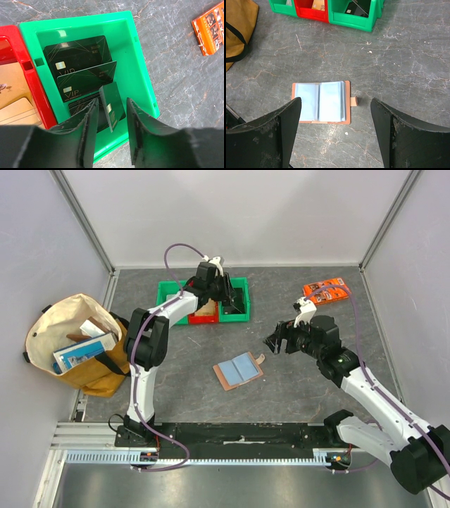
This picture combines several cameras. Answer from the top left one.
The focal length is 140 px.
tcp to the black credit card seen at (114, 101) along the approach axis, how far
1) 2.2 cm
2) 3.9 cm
2) 3.9 cm
